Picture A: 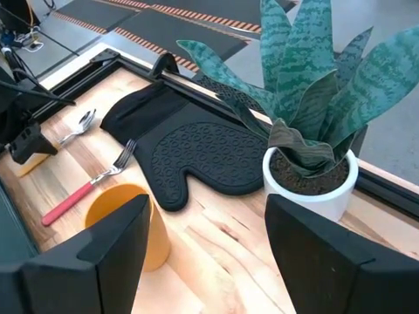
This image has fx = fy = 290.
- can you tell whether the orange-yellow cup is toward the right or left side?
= left
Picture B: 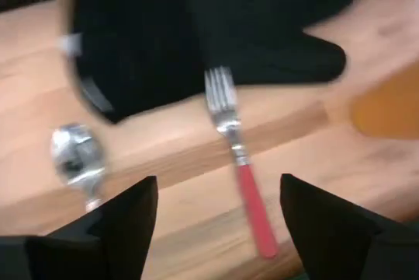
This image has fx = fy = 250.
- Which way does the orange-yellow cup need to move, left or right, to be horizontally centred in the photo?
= left
